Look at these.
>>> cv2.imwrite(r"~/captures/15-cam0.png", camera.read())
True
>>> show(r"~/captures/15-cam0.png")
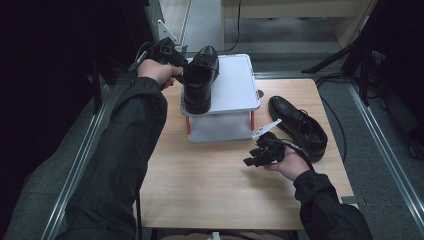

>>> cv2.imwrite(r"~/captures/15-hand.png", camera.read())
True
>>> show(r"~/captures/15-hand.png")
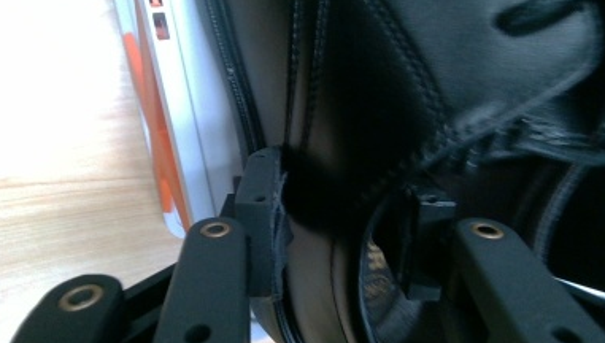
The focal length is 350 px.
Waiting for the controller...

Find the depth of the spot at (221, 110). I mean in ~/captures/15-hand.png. 5.8 inches from the camera.
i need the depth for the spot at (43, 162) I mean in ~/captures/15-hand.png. Roughly 10.1 inches.
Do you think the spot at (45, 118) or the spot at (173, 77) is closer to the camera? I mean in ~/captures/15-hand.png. That's the spot at (173, 77).
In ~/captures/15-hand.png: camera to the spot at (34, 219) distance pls Around 10.2 inches.
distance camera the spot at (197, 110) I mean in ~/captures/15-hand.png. Maybe 5.7 inches.
